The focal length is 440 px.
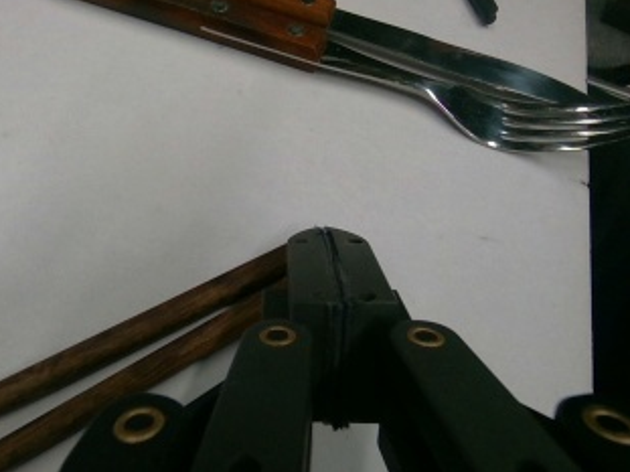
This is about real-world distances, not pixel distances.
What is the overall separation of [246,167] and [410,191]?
0.050 meters

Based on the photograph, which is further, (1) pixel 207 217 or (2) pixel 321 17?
(2) pixel 321 17

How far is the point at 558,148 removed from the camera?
5.79 inches

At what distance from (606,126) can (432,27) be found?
72 millimetres

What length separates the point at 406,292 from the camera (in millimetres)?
121

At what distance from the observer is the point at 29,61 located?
0.133 m

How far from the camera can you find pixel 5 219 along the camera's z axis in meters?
0.109

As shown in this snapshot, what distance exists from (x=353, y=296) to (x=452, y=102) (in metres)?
0.101

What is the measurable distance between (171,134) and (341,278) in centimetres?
7.9

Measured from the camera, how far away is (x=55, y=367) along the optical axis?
0.308ft

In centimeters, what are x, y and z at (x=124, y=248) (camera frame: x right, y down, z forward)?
(-5.0, 0.3, 11.2)

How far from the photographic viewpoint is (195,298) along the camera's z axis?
10.7 cm

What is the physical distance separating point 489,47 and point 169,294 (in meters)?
0.151

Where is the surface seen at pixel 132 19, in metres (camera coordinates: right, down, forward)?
(-0.064, -0.076, 0.149)

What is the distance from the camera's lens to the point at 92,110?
129 mm

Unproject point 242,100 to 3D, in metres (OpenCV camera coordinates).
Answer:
(-0.024, -0.044, 0.141)

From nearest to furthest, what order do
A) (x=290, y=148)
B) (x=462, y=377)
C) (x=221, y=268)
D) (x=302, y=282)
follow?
(x=462, y=377) → (x=302, y=282) → (x=221, y=268) → (x=290, y=148)

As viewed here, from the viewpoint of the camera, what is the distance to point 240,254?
11.7cm

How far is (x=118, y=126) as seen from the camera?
12.9 centimetres

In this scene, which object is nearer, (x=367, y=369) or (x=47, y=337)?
(x=367, y=369)

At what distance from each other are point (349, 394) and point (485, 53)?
5.91 inches

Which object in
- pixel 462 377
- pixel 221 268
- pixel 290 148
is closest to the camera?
pixel 462 377
